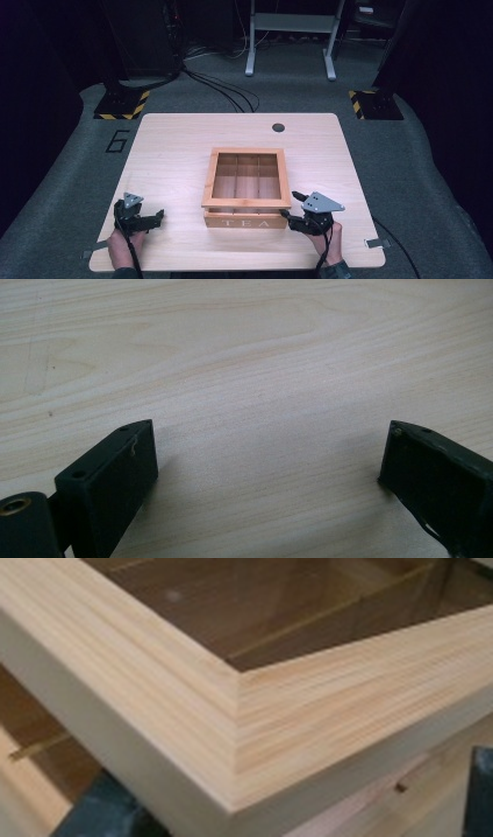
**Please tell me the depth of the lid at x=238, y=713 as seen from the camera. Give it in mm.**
86 millimetres.

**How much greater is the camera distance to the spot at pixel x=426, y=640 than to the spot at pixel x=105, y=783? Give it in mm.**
48 millimetres.

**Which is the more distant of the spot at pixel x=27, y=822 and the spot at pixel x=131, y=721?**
The spot at pixel x=27, y=822.

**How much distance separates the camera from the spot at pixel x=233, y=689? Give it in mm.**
91 millimetres.

